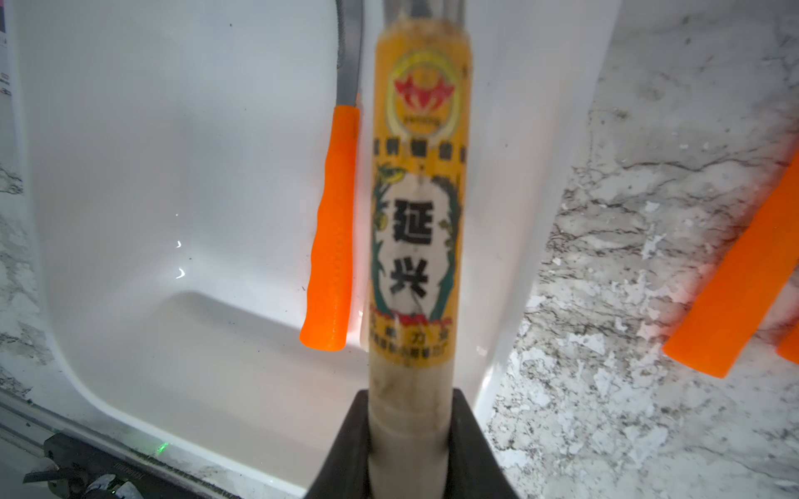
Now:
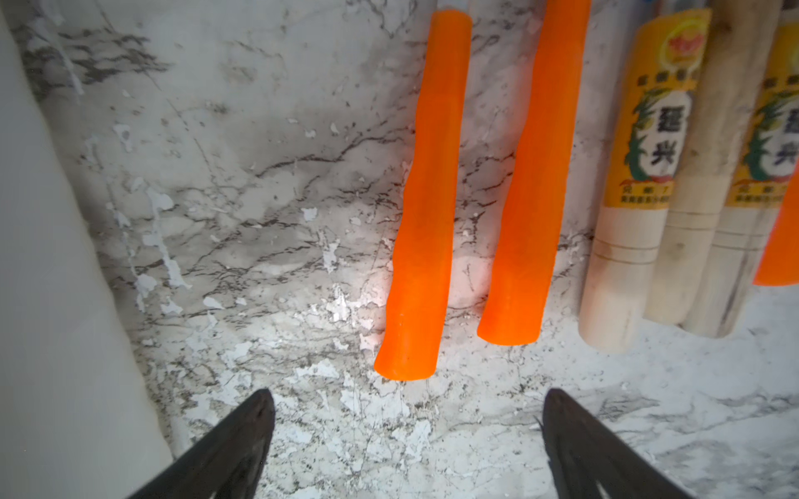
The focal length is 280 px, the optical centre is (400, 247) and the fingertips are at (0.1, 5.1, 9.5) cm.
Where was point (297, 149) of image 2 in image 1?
[666, 155]
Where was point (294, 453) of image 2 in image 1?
[525, 412]
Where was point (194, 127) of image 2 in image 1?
[595, 123]
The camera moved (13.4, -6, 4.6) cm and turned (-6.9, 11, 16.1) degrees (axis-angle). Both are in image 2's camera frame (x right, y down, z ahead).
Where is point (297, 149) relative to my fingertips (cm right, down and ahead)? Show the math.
Match in image 1: (666, 155)
Lens distortion: small
Without the rotation = (666, 155) rotated by (6.9, -11, -16.1) degrees = (555, 73)
Parallax in x = 555 − 297 = 258 px
Pixels from centre = 555 − 400 = 155 px
Depth = (focal length × move right − pixels from centre × move ahead) ÷ parallax = (280 × 13.4 − 155 × 4.6) ÷ 258 = (3752 − 713) ÷ 258 = 3039 ÷ 258 = 11.8 cm
Right of the camera ≈ -4.4 cm
Down from the camera ≈ -3.9 cm
From the fingertips = (right, down, depth) − fingertips = (-4.4, -3.9, 11.8) − (0.1, 5.1, 9.5) = (-4.5, -9.0, 2.3) cm
Between the fingers? no
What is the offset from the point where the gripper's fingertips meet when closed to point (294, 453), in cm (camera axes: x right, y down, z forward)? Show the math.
Match in image 1: (525, 412)
Lens distortion: small
Without the rotation = (525, 412) rotated by (6.9, -11, -16.1) degrees = (492, 332)
Parallax in x = 492 − 294 = 198 px
Pixels from centre = 492 − 400 = 92 px
Depth = (focal length × move right − pixels from centre × move ahead) ÷ parallax = (280 × 13.4 − 92 × 4.6) ÷ 198 = (3752 − 423.2) ÷ 198 = 3328.8 ÷ 198 = 16.8 cm
Right of the camera ≈ -6.4 cm
Down from the camera ≈ 11.6 cm
From the fingertips = (right, down, depth) − fingertips = (-6.4, 11.6, 16.8) − (0.1, 5.1, 9.5) = (-6.5, 6.5, 7.3) cm
Between the fingers? no
